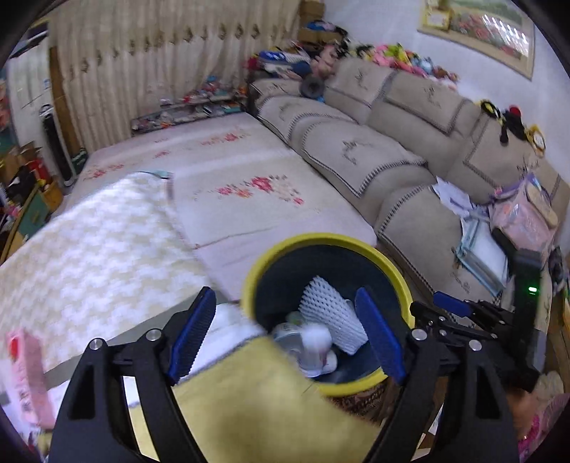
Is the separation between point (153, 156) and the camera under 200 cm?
yes
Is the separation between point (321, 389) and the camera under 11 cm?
no
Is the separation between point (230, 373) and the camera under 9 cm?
no
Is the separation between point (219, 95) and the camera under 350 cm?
yes
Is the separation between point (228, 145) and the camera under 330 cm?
yes
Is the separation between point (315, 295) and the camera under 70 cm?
yes
